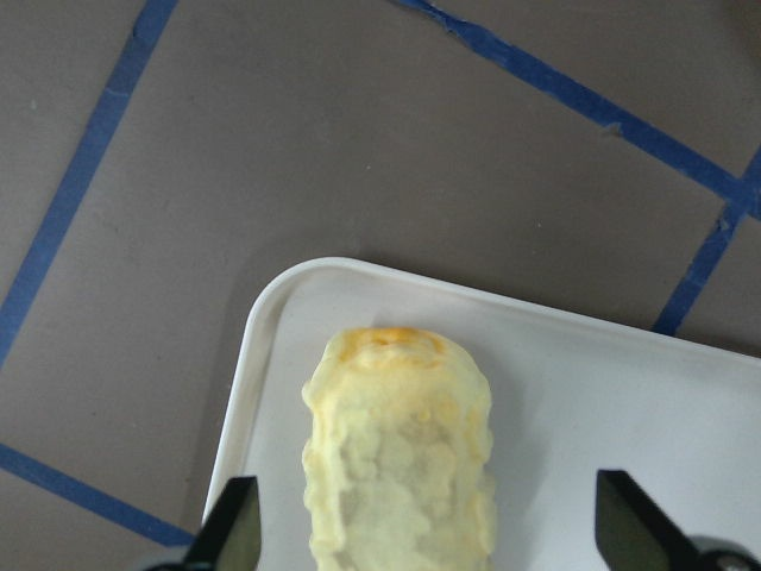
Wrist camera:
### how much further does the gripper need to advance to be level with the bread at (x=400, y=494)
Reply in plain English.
The axial distance from the jaws to the bread at (x=400, y=494) is 0.024 m.

